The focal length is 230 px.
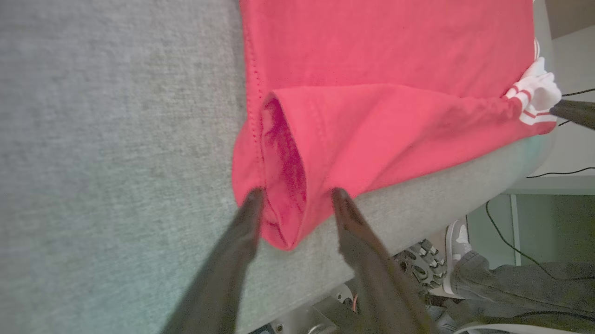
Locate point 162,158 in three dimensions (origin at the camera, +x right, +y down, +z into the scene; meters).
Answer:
(-0.052, -0.007, 0.087)

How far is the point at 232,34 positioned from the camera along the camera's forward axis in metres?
0.10

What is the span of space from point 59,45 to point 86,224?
0.06m

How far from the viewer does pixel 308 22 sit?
11.7cm

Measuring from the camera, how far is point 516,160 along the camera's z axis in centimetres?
28.5

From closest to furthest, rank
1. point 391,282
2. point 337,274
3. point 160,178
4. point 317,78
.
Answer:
point 391,282 → point 160,178 → point 317,78 → point 337,274

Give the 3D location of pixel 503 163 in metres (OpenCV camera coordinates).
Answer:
(0.248, -0.017, 0.266)

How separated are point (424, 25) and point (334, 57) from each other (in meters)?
0.09

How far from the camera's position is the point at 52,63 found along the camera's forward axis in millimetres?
69

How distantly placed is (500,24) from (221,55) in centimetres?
28.3

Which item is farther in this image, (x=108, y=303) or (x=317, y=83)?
(x=317, y=83)

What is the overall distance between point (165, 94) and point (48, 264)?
0.235ft

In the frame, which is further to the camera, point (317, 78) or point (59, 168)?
point (317, 78)

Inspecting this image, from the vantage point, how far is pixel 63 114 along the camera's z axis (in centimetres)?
7.1

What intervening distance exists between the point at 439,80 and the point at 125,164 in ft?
0.70

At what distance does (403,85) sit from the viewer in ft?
0.52

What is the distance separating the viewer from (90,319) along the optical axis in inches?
3.19

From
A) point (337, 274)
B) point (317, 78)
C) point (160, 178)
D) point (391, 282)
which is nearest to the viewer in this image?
point (391, 282)

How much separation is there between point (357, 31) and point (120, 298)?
17.9 cm

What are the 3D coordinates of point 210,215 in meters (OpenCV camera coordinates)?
(-0.038, 0.017, 0.099)

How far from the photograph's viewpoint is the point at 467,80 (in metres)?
0.20

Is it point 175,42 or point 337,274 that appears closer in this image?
point 175,42

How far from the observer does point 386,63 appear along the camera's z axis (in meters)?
0.15
